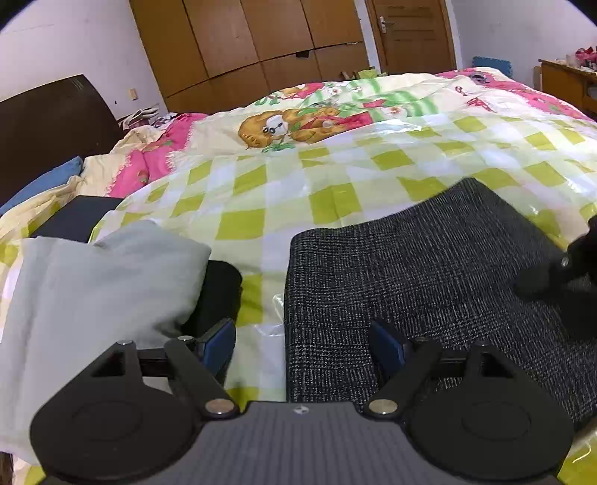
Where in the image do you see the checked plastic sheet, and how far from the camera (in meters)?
(261, 194), 0.352 meters

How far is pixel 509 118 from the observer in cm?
41.2

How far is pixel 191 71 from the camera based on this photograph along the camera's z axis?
5.395ft

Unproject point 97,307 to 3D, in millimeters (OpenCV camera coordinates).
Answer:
(-144, 36, 158)

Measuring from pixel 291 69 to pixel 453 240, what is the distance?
2.049 meters

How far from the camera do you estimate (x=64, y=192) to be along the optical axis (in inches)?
19.28

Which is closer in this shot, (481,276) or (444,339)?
(444,339)

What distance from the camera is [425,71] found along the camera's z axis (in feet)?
6.765

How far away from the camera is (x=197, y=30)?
1.425 m

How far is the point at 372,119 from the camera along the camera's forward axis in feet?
1.629

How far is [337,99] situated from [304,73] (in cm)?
127.7

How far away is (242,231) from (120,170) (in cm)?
59.7

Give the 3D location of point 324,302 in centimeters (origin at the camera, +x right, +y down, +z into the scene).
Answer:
(1.5, 2.7, 16.8)

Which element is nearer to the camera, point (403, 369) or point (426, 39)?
point (403, 369)

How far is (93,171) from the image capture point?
0.616 meters

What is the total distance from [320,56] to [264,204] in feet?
6.315

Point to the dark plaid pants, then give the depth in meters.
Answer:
(428, 269), 0.168 meters

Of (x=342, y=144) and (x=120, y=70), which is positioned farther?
(x=120, y=70)

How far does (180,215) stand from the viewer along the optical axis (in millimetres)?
382
